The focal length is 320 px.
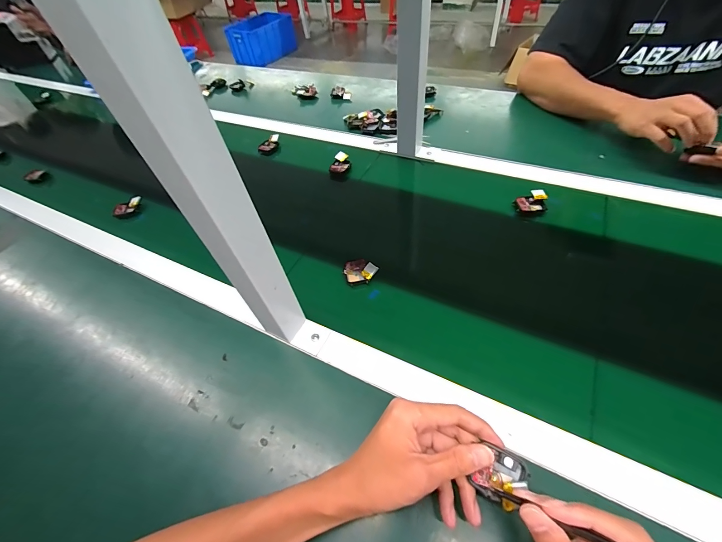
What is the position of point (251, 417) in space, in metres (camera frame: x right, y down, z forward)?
(-0.123, 0.164, 0.353)

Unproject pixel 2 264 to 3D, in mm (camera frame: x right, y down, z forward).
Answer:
(-608, -11, 534)

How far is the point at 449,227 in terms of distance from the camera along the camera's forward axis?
0.878 metres

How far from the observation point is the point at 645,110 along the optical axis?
0.523 m

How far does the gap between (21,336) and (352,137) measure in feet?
2.138

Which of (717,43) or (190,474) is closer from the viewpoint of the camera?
(190,474)

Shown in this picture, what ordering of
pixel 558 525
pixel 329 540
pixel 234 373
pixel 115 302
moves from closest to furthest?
pixel 558 525 < pixel 329 540 < pixel 234 373 < pixel 115 302

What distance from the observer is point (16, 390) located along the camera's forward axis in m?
0.392

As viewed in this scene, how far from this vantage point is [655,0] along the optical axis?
1.987 feet

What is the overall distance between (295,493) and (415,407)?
12.1cm

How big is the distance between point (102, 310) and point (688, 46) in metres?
1.156

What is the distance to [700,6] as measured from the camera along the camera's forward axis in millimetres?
583

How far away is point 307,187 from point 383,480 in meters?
0.548

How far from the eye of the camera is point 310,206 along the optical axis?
2.211 feet

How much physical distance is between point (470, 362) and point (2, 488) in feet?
2.172

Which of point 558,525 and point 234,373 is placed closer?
point 558,525

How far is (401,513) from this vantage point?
28.9 cm

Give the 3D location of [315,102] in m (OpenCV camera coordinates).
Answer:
(-0.121, -0.452, 0.847)

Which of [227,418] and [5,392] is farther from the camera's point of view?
[5,392]

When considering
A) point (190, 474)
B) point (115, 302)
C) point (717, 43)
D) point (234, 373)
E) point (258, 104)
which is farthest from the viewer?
point (258, 104)

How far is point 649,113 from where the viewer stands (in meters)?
0.516

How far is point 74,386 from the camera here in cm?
39.1

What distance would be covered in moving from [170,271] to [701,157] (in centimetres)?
130.2
